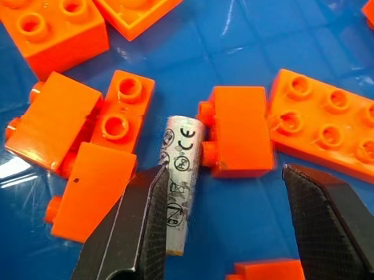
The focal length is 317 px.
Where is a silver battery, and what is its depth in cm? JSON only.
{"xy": [178, 181], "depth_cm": 10.9}
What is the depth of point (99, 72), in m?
0.128
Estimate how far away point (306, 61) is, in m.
0.144
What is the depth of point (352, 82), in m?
0.144
